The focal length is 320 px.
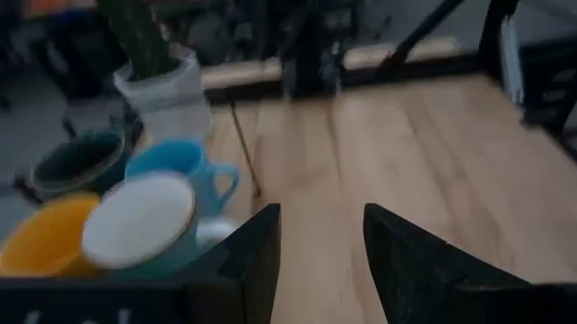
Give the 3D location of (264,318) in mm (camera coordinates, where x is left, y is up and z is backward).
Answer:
(6, -39, -78)

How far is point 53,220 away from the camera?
11.74 inches

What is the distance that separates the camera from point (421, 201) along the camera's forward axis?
399mm

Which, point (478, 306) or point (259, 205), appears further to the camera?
point (259, 205)

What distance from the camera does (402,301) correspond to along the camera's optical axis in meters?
0.076

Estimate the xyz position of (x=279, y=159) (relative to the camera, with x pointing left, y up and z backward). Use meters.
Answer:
(0.013, 0.004, -0.483)

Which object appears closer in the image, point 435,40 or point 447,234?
point 447,234

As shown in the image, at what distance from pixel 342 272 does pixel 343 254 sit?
0.022 metres

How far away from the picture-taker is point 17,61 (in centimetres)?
266.1

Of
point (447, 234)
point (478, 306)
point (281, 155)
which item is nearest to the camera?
point (478, 306)

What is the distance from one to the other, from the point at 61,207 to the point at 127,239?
138 millimetres

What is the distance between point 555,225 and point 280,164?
35.0 cm

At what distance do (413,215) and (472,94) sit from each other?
0.961 ft

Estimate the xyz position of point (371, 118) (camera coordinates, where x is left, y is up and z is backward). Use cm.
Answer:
(-14.0, 7.2, -52.7)

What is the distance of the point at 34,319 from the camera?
0.035 metres

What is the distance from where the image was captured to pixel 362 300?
1.056 ft

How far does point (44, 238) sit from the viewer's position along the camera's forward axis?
28.8cm

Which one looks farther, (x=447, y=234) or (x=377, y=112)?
(x=377, y=112)

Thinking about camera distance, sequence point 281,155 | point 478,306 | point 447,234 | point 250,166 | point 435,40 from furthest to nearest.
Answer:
point 435,40 > point 281,155 > point 250,166 > point 447,234 > point 478,306

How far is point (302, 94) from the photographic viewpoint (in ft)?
1.942

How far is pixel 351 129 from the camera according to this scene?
0.513 metres

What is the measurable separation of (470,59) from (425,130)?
0.235 meters

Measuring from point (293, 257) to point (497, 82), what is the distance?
48.9cm
